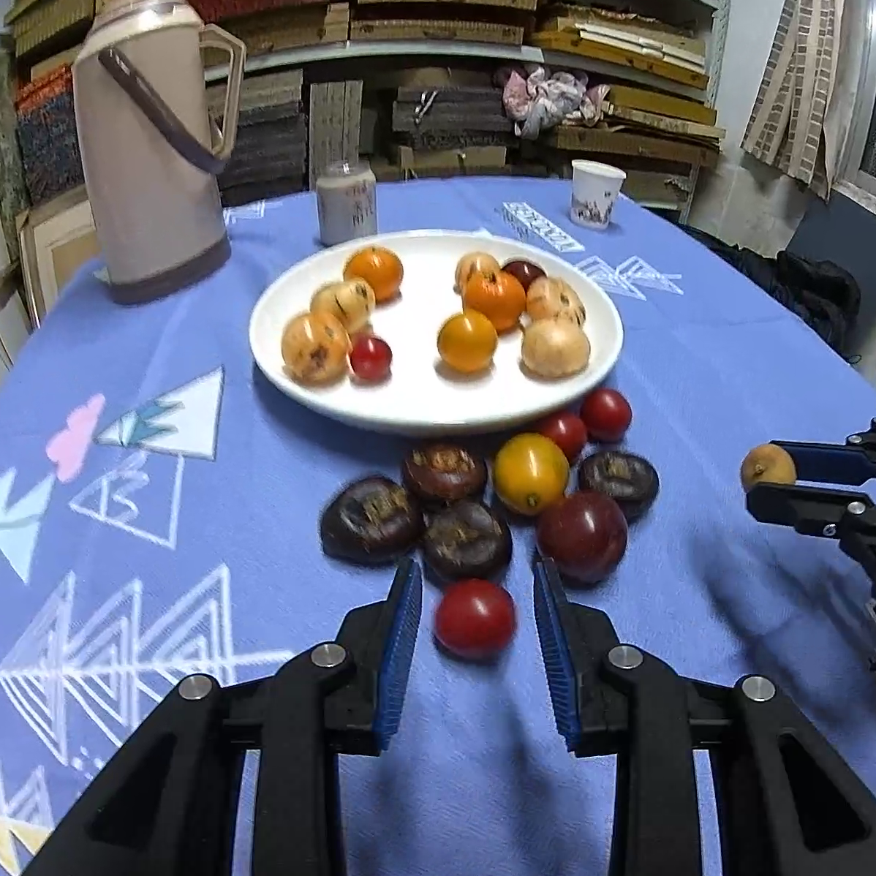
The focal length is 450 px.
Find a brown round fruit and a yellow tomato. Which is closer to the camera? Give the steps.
Brown round fruit: at (766, 463), depth ≈ 16.3 cm
Yellow tomato: at (531, 469), depth ≈ 20.4 cm
Comparison: 16.3 < 20.4
Answer: brown round fruit
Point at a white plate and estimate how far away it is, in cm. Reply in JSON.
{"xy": [417, 400], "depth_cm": 26.6}
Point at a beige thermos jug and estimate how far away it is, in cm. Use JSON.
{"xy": [161, 142], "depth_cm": 26.2}
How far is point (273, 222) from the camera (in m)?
0.487
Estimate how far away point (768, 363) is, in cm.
35.0
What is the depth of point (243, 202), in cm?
111.2
